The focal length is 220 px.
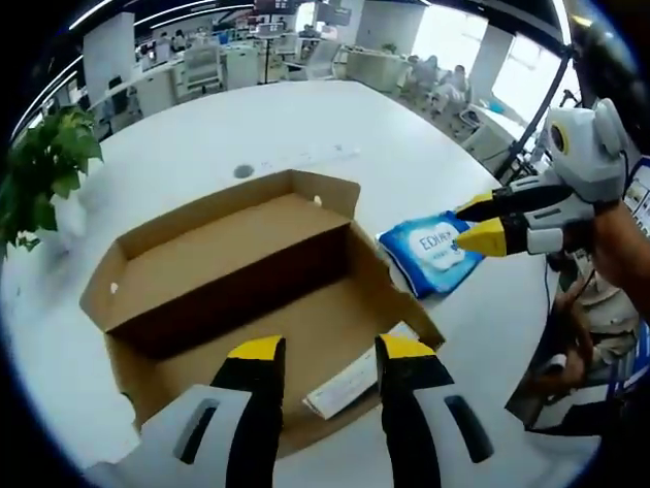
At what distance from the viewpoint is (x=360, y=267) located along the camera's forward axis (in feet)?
0.778

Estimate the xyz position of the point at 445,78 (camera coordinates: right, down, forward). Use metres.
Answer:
(2.017, -2.817, 2.479)

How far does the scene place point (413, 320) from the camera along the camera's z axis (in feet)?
0.618

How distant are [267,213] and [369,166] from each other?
0.256 metres

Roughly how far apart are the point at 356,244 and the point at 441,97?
378.6 centimetres

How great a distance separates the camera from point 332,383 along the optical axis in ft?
0.513

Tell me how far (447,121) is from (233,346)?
12.826 ft

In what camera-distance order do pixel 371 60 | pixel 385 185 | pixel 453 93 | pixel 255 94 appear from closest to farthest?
pixel 385 185 → pixel 255 94 → pixel 453 93 → pixel 371 60

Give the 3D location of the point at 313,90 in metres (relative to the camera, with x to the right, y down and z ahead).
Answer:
(-0.052, -0.603, 0.702)

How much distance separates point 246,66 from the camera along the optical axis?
193.7 centimetres

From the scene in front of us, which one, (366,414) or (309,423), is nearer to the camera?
(309,423)

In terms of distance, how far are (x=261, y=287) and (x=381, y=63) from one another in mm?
4250

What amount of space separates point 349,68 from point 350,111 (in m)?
3.958

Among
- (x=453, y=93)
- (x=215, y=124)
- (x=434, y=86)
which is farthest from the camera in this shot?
(x=434, y=86)

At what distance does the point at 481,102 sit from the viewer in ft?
7.783

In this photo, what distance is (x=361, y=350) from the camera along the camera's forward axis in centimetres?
23.0

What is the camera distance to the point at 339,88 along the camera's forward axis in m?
0.760

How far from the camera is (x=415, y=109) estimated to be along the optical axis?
3060mm

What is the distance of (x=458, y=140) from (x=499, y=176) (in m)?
2.531

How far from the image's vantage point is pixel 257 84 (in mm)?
2271

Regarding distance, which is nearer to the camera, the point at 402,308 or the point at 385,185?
the point at 402,308

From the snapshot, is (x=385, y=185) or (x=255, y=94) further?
(x=255, y=94)

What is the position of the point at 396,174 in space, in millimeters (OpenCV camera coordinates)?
(152, -147, 430)
